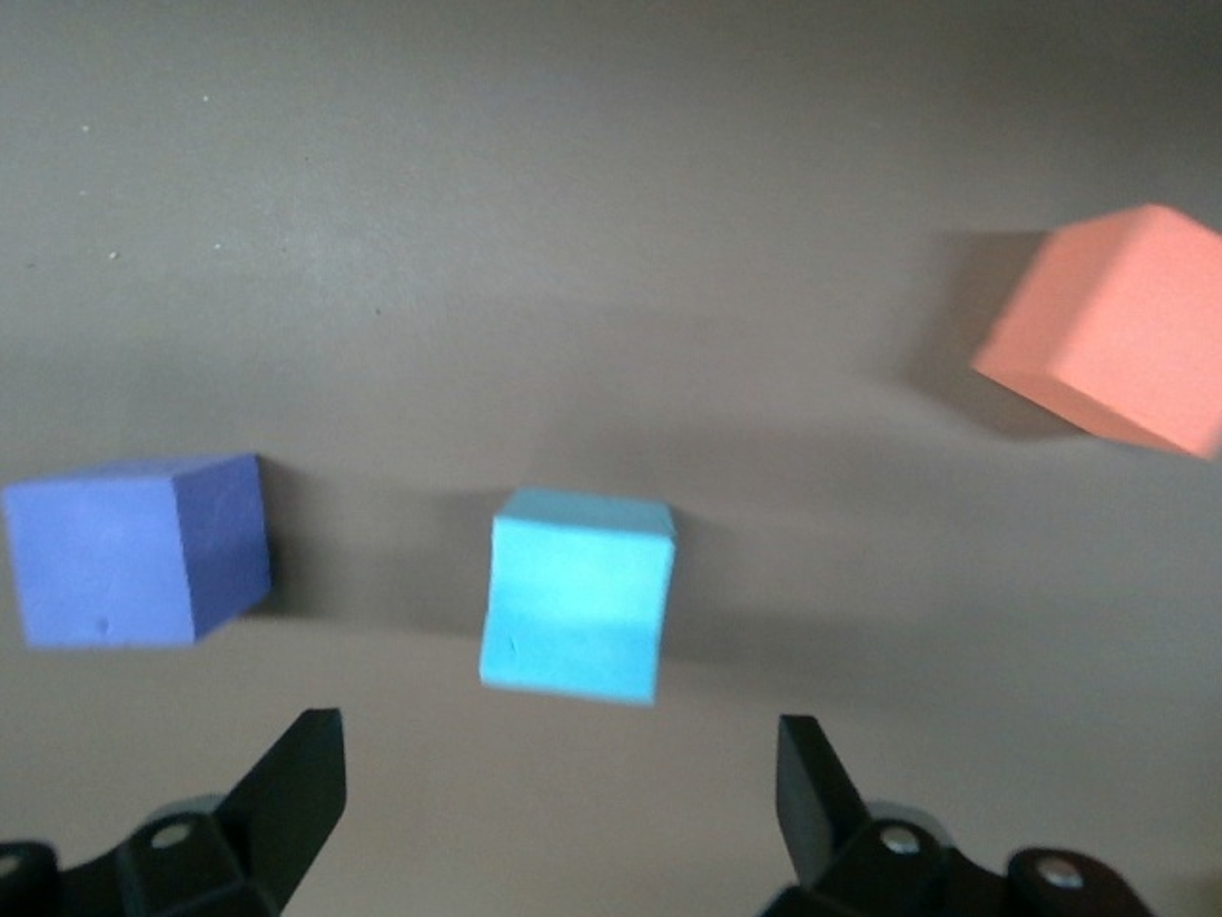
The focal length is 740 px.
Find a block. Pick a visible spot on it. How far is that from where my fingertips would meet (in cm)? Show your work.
Where the fingertips would meet: pixel (567, 730), depth ≈ 16.4 cm
Block: pixel (577, 595), depth ≈ 25.7 cm
Forward = object depth - fingertip depth = 25.7 - 16.4 = 9.3 cm
Right of the fingertips ≈ -0.2 cm
Down from the fingertips ≈ -1.3 cm
Total distance = sqrt(forward^2 + right^2 + down^2) = sqrt(9.3^2 + (-0.2)^2 + (-1.3)^2) = 9.4 cm
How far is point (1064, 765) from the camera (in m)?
0.324
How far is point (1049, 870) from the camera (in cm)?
9.5
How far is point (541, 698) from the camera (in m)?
0.328
